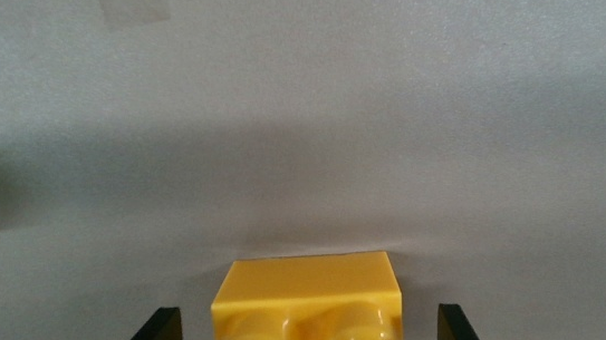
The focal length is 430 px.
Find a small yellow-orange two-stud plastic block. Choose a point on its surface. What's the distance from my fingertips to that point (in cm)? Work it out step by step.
Where the fingertips would meet: at (312, 314), depth ≈ 16.4 cm
Small yellow-orange two-stud plastic block: at (309, 319), depth ≈ 14.2 cm
Ahead = object depth - fingertip depth = 14.2 - 16.4 = -2.2 cm
Right of the fingertips ≈ 0.1 cm
Down from the fingertips ≈ -0.7 cm
Straight-line distance = √(ahead² + right² + down²) = √((-2.2)² + 0.1² + (-0.7)²) = 2.3 cm
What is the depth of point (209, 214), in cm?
16.9
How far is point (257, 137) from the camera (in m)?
0.166
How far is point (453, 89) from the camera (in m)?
0.168
